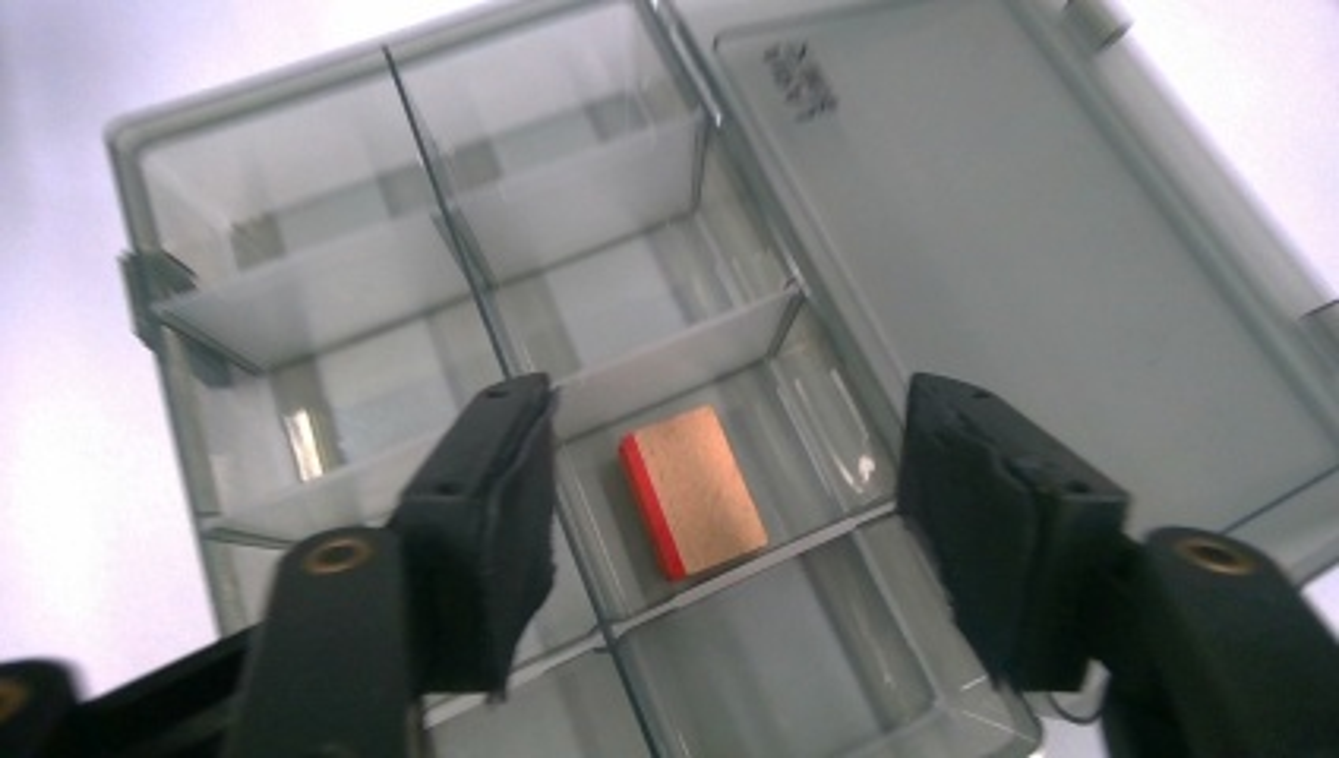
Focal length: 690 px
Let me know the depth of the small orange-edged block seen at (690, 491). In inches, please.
6.2 inches
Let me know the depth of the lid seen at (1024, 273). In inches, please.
7.4 inches
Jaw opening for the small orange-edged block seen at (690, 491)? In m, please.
0.024 metres
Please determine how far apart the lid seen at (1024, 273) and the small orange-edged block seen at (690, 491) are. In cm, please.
11.3 centimetres
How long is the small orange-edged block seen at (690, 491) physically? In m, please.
0.034 metres
